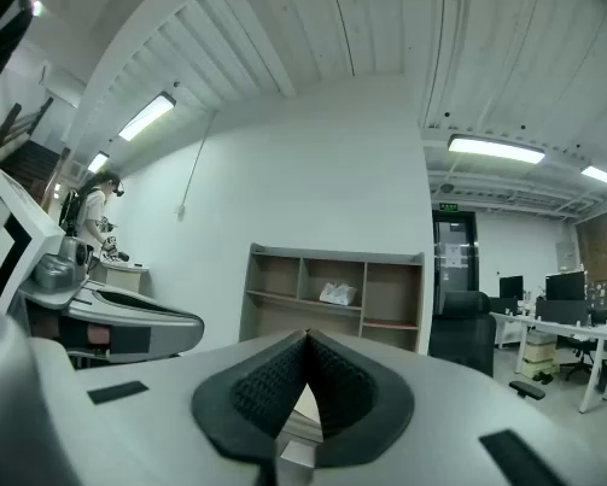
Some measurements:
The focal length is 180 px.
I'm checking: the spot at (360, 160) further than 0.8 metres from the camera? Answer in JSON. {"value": true}
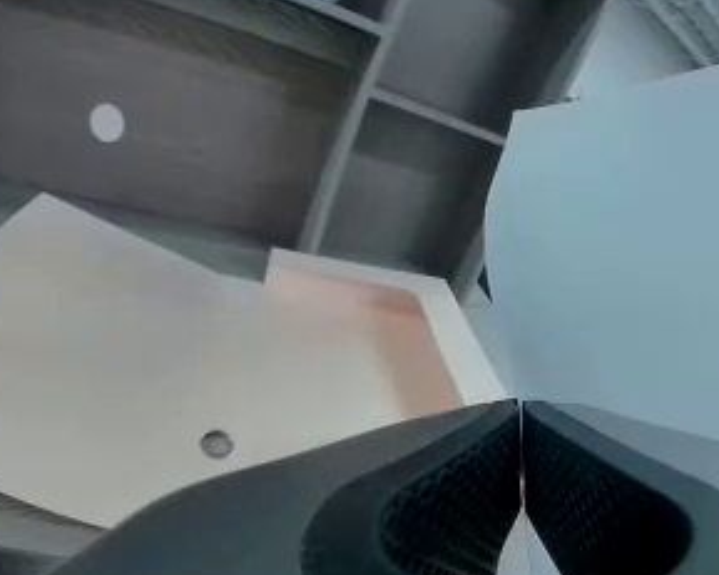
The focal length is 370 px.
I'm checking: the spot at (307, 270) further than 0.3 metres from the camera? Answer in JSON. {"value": true}
